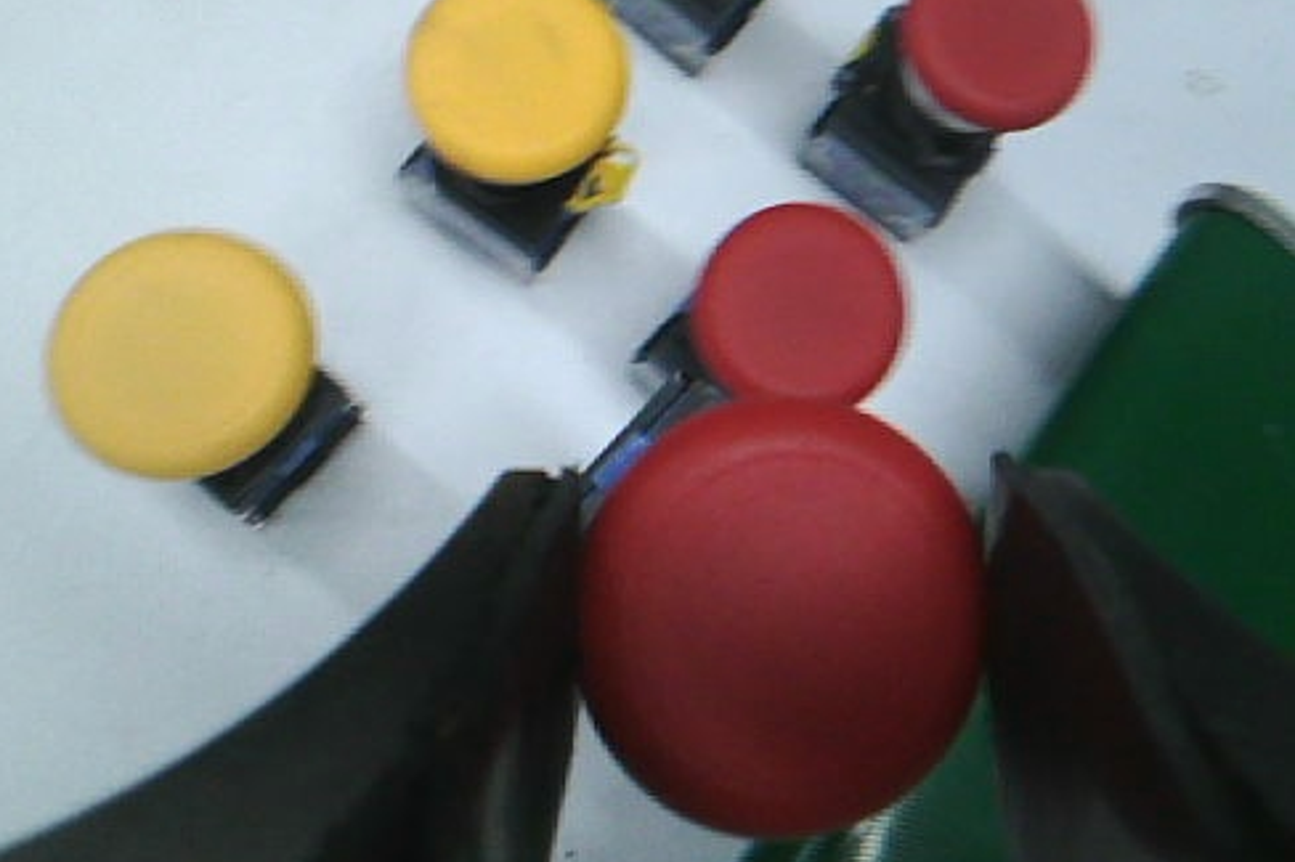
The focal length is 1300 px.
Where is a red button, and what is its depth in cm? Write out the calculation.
Position in the image: (784, 563)
Edges: (782, 401), (782, 836)
Apparent size = 836 - 401 = 435 px
True size ≈ 3.6 cm
Distance = focal length · true size / apparent size = 1300 · 3.6 / 435 = 10.8 cm
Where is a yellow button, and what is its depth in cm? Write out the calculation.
Position in the image: (181, 343)
Edges: (181, 232), (181, 478)
Apparent size = 478 - 232 = 246 px
True size ≈ 3.8 cm
Distance = focal length · true size / apparent size = 1300 · 3.8 / 246 = 20.1 cm
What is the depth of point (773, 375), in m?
0.219
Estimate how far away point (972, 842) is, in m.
0.212
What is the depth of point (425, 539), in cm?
27.2
